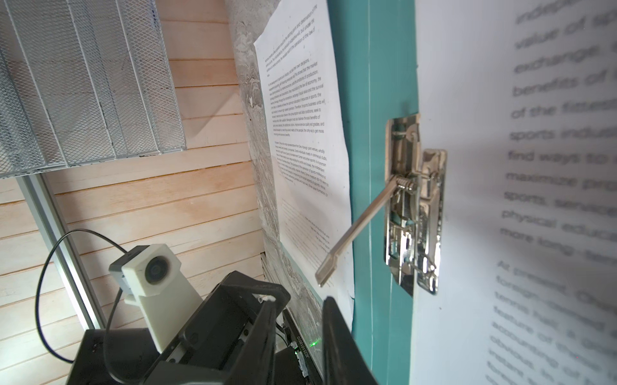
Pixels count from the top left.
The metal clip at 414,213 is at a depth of 11.1 cm.
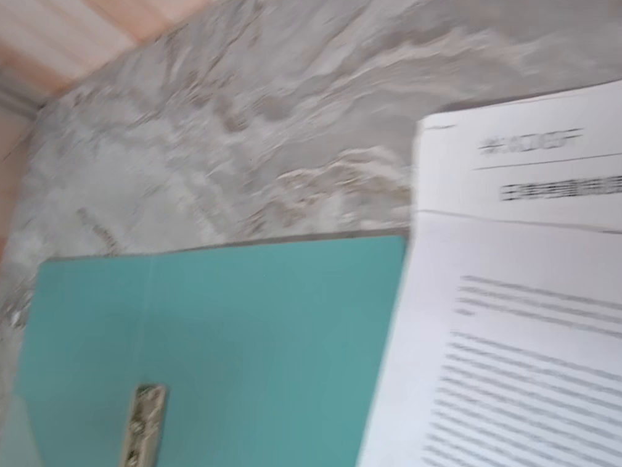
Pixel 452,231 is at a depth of 22.4 cm.
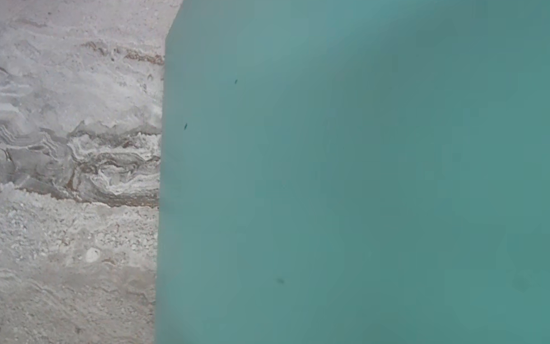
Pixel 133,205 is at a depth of 24.6 cm.
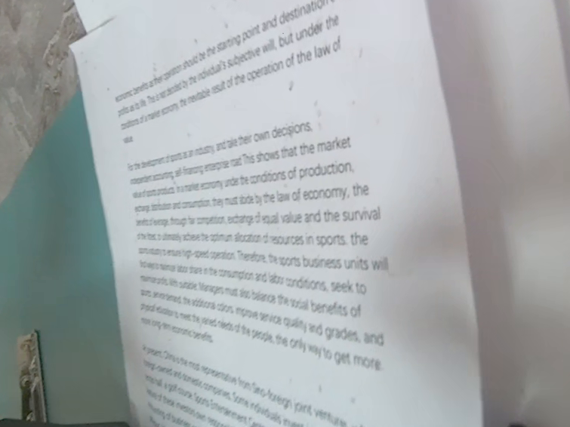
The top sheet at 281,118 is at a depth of 14.0 cm.
